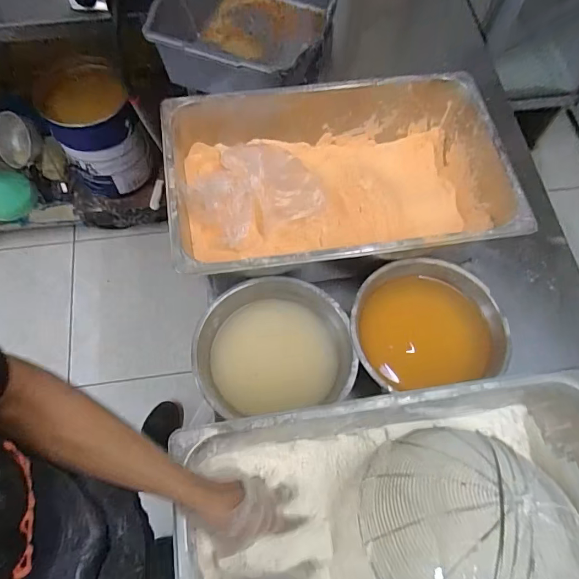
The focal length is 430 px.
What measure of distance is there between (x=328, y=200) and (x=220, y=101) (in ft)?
0.827

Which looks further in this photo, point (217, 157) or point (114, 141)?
point (114, 141)

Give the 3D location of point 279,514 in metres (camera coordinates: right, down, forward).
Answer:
(-0.013, 0.288, 0.534)

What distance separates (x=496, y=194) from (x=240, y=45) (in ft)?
2.110

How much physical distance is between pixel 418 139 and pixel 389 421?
55.9 cm

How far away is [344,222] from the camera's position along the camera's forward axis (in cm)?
80.0

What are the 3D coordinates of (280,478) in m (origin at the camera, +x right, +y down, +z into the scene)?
(-0.012, 0.264, 0.588)

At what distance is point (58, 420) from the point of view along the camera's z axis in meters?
0.363

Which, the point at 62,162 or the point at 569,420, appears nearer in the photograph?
the point at 569,420

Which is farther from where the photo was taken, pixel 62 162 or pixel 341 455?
pixel 62 162

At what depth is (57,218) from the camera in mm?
1683

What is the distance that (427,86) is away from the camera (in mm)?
793

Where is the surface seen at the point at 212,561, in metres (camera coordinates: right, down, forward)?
(-0.095, 0.337, 0.510)

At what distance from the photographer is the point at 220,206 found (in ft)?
2.379

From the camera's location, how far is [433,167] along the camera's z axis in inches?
34.50

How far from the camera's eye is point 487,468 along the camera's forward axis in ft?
1.682

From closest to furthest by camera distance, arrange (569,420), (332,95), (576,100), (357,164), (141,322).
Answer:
(569,420) → (332,95) → (357,164) → (141,322) → (576,100)

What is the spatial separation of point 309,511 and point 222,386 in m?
0.231

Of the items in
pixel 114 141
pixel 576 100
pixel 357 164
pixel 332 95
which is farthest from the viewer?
pixel 576 100

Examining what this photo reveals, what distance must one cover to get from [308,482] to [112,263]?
1.425m

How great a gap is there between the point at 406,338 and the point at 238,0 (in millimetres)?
906

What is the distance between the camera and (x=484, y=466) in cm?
51.5

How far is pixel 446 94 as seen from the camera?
2.589ft
